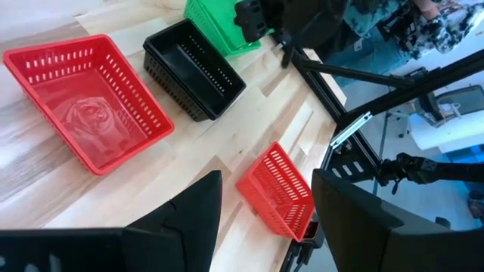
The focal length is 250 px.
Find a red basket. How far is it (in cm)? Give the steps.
Position in the image: (74, 74)
Endpoints: (49, 120), (128, 62)
Size in the image = sqrt((128 - 49)**2 + (120 - 62)**2) = 98 px
Actual size ~ 12.0 cm
Depth = focal length * actual size / size in the image = 250 * 12.0 / 98 = 30.6 cm
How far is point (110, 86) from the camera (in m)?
0.35
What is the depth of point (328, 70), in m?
0.72
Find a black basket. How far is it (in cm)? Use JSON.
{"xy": [187, 66], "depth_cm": 46.0}
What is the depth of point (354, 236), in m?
0.07
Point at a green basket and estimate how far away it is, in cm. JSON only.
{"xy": [224, 40], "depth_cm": 48.4}
